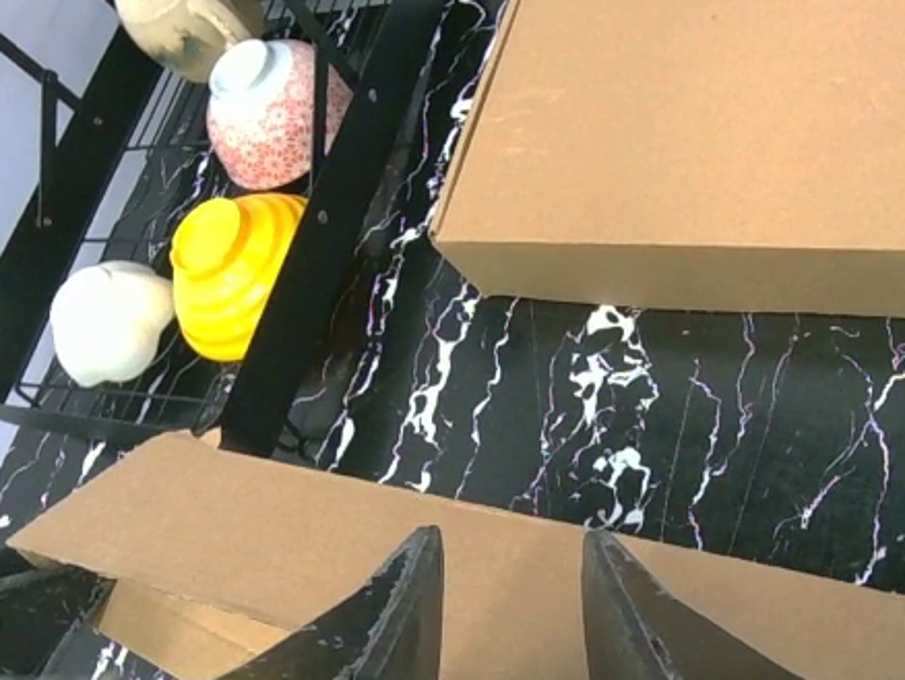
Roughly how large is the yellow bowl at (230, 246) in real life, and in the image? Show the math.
Real span ~ 10.3 cm
Edge pixels: (189, 344), (251, 195)
Span in the image = sqrt((251 - 189)**2 + (344 - 195)**2) = 161 px
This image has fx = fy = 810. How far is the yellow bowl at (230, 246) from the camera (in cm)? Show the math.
Depth = focal length * real span / span in the image = 810 * 10.3 / 161 = 51.8 cm
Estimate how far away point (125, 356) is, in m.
0.555
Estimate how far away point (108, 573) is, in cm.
23.2
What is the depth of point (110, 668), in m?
0.518
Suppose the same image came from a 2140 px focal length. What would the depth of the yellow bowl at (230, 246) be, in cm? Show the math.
Depth = focal length * real span / span in the image = 2140 * 10.3 / 161 = 136.9 cm
